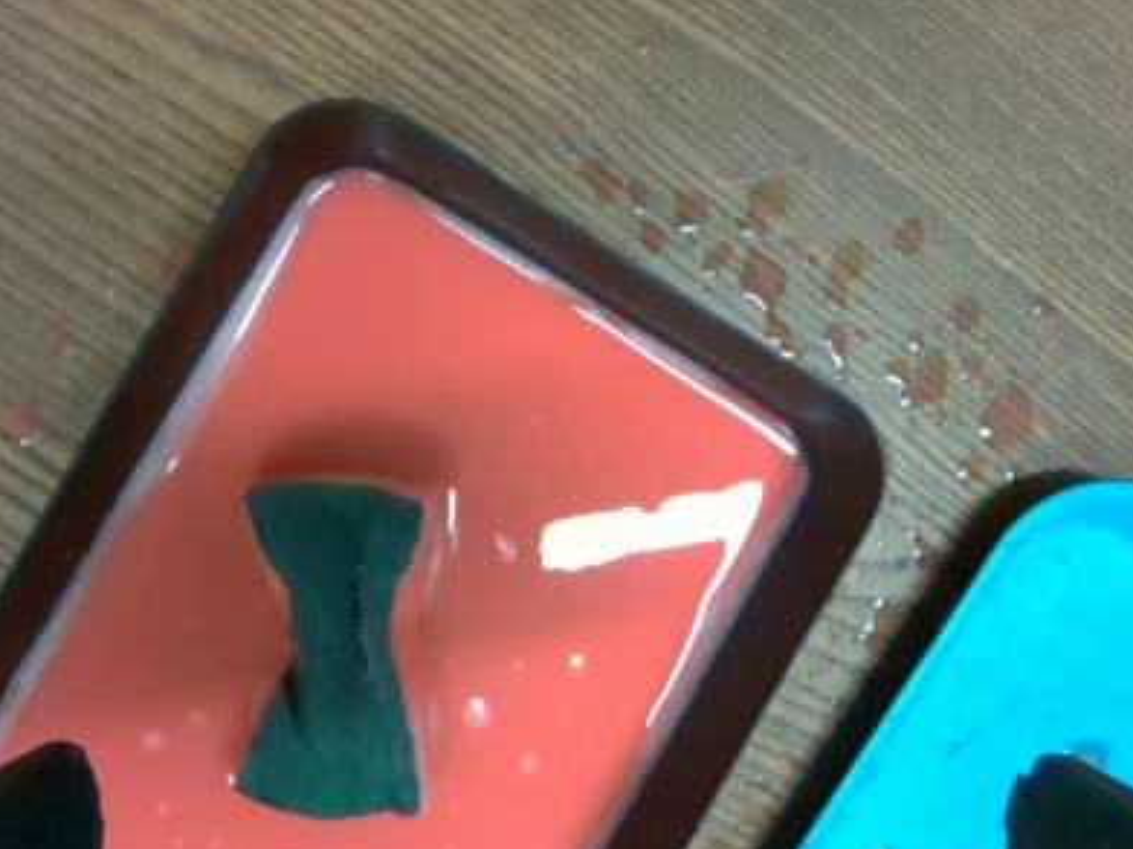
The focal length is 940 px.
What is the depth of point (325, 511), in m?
0.245
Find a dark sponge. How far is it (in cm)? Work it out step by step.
Pixel: (331, 763)
Endpoints: (327, 818), (330, 485)
Apparent size = √((330 − 327)² + (818 − 485)²) = 333 px
Physical size ≈ 8.9 cm
Distance from the camera = focal length × physical size ÷ apparent size = 940 × 8.9 ÷ 333 = 25.1 cm
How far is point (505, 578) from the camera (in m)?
0.282
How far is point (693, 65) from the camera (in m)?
0.290
